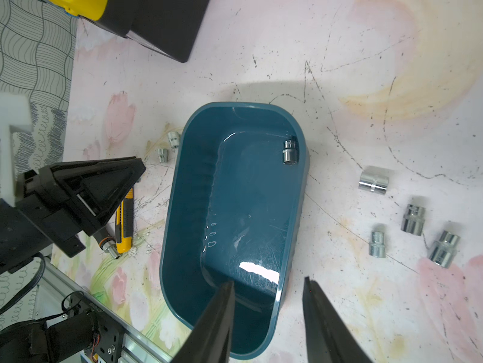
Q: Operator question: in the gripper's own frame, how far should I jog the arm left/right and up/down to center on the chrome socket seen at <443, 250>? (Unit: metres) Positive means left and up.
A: [-0.156, -0.046]
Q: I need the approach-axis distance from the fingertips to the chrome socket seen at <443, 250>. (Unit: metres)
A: 0.073
